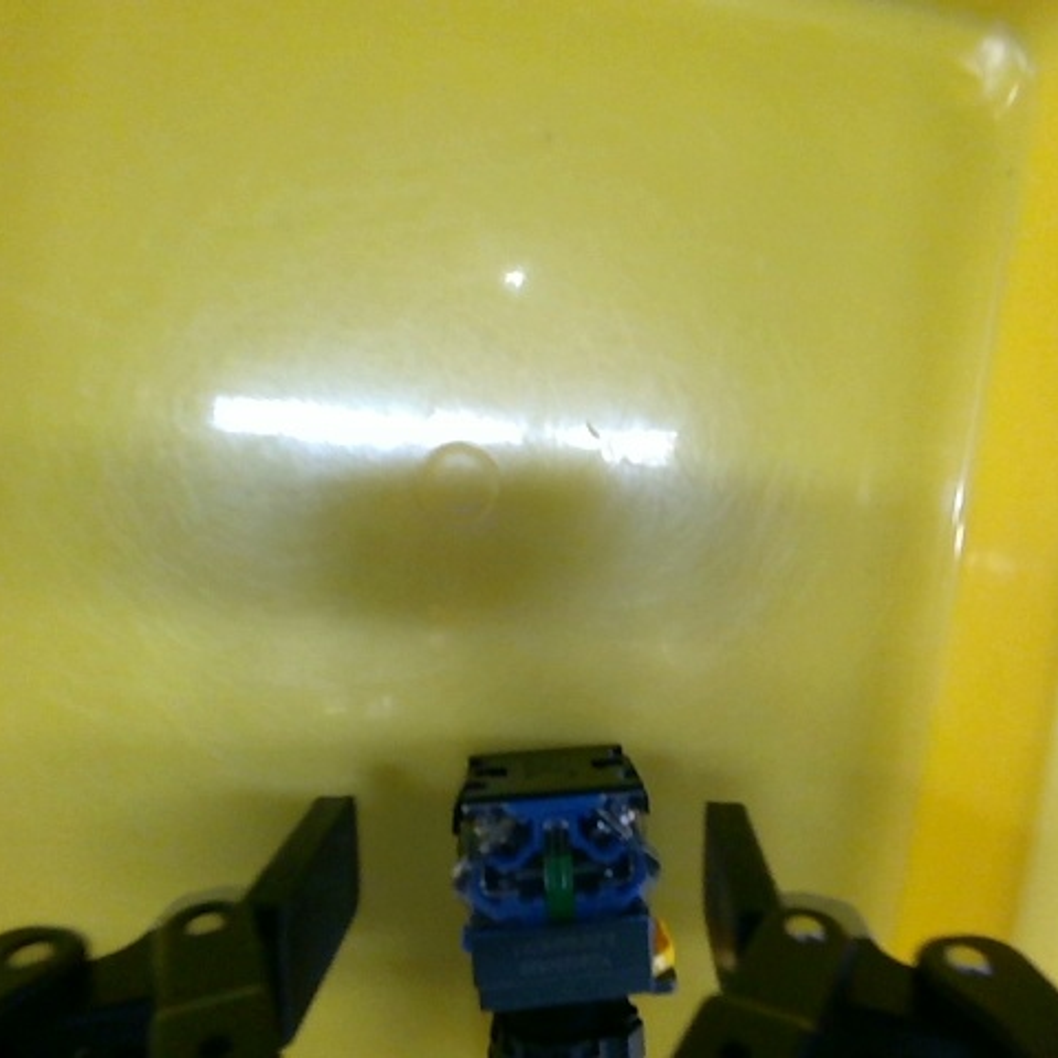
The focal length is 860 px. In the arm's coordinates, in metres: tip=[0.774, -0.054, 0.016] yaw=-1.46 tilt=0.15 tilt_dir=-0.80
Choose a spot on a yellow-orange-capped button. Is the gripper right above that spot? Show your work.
Yellow-orange-capped button: pixel (547, 884)
Going straight down, the gripper lands at: (535, 842)
Error right in the picture ≈ 0.002 m
Error up in the picture ≈ -0.003 m
Picture right, in the arm's axes = (cos(yaw), sin(yaw)) = (cos(-1.46), sin(-1.46)) = (0.111, -0.994)
Picture up, in the arm's axes = (-sin(yaw), cos(yaw)) = (0.994, 0.111)
Move = error right · picture right + error up · picture up = 0.002 · (0.111, -0.994) + (-0.003) · (0.994, 0.111) = (-0.003, -0.002) m
Target = tip + move = (0.774, -0.054) + (-0.003, -0.002) = (0.771, -0.056) m
Distance to move = √((-0.003)² + (-0.002)²) = 0.004 m
Lined up (within 0.02 m)? 0.004 < 0.02, so yes
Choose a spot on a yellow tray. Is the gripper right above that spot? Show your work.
Yellow tray: pixel (543, 331)
Going straight down, the gripper lands at: (535, 842)
Error right in the picture ≈ 0.003 m
Error up in the picture ≈ 0.099 m
Picture right, in the arm's axes = (cos(yaw), sin(yaw)) = (cos(-1.46), sin(-1.46)) = (0.111, -0.994)
Picture up, in the arm's axes = (-sin(yaw), cos(yaw)) = (0.994, 0.111)
Move = error right · picture right + error up · picture up = 0.003 · (0.111, -0.994) + 0.099 · (0.994, 0.111) = (0.099, 0.008) m
Target = tip + move = (0.774, -0.054) + (0.099, 0.008) = (0.873, -0.046) m
Distance to move = √(0.099² + 0.008²) = 0.099 m
Lined up (within 0.02 m)? 0.099 ≥ 0.02, so no
